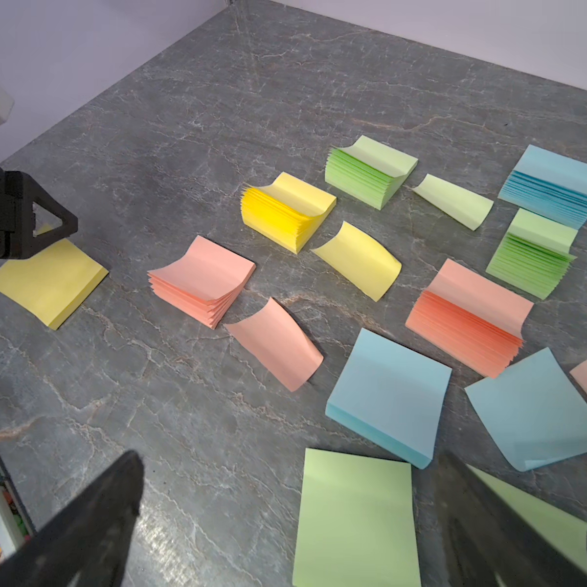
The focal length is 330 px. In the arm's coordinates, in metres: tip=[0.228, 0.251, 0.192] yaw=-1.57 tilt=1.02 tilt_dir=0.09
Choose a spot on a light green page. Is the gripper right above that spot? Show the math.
Light green page: pixel (563, 530)
Going straight down, the gripper lands at: (316, 492)
Offset right in the image ≈ 0.162 m
Offset up in the image ≈ -0.019 m
Image right, in the arm's axes = (cos(yaw), sin(yaw)) = (cos(-1.57), sin(-1.57)) = (0.001, -1.000)
Image up, in the arm's axes = (-sin(yaw), cos(yaw)) = (1.000, 0.001)
Move = offset right × image right + offset up × image up = 0.162 × (0.001, -1.000) + (-0.019) × (1.000, 0.001) = (-0.019, -0.162) m
Target = tip + move = (0.228, 0.251) + (-0.019, -0.162) = (0.209, 0.089) m
Length of the move = √((-0.019)² + (-0.162)²) = 0.163 m
Lined up (within 0.02 m)? 0.163 ≥ 0.02, so no
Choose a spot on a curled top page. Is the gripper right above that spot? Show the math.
Curled top page: pixel (468, 290)
Going straight down, the gripper lands at: (316, 492)
Offset right in the image ≈ 0.143 m
Offset up in the image ≈ 0.148 m
Image right, in the arm's axes = (cos(yaw), sin(yaw)) = (cos(-1.57), sin(-1.57)) = (0.001, -1.000)
Image up, in the arm's axes = (-sin(yaw), cos(yaw)) = (1.000, 0.001)
Move = offset right × image right + offset up × image up = 0.143 × (0.001, -1.000) + 0.148 × (1.000, 0.001) = (0.148, -0.143) m
Target = tip + move = (0.228, 0.251) + (0.148, -0.143) = (0.376, 0.108) m
Length of the move = √(0.148² + (-0.143)²) = 0.206 m
Lined up (within 0.02 m)? 0.206 ≥ 0.02, so no
